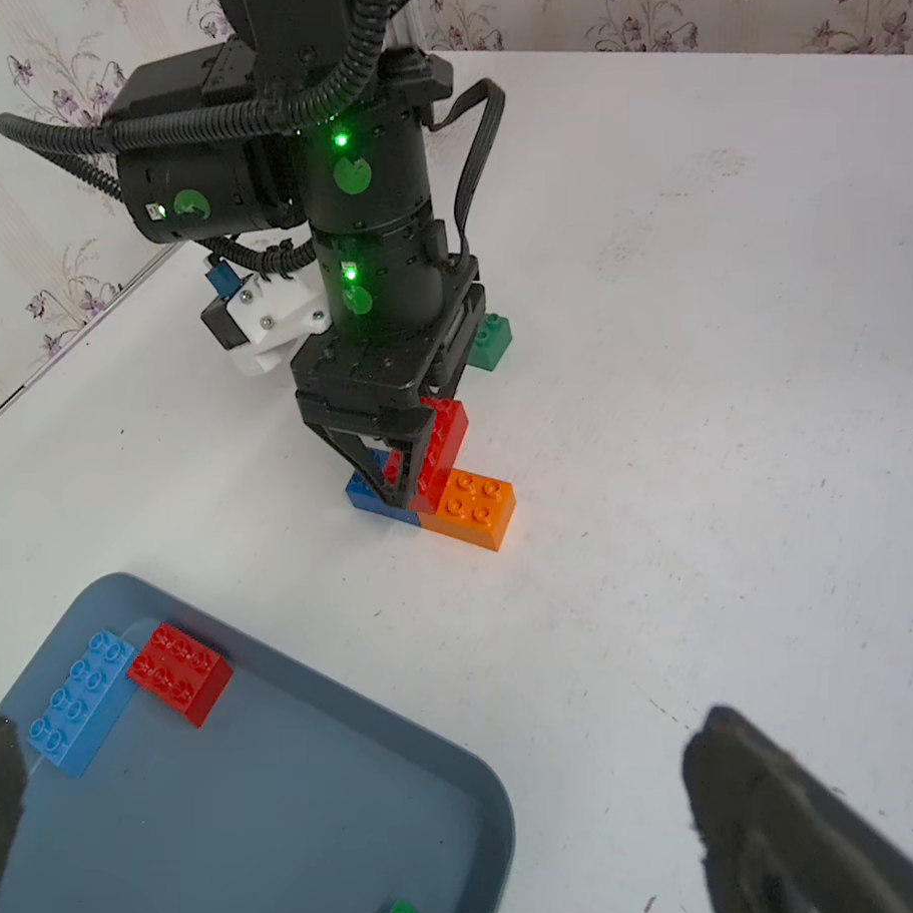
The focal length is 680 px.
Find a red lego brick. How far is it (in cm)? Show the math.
Location: (175, 668)
Edge pixels: (145, 646), (217, 698)
Apparent span = √((217 - 145)² + (698 - 646)²) = 89 px
True span ≈ 5.1 cm
Depth = focal length · true span / apparent span = 680 · 5.1 / 89 = 39.0 cm
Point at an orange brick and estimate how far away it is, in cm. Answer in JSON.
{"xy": [476, 506], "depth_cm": 37.5}
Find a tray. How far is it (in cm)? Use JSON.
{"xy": [236, 844], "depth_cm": 32.1}
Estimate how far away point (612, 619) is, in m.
0.335
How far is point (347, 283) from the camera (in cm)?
29.6
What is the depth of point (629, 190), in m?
0.543
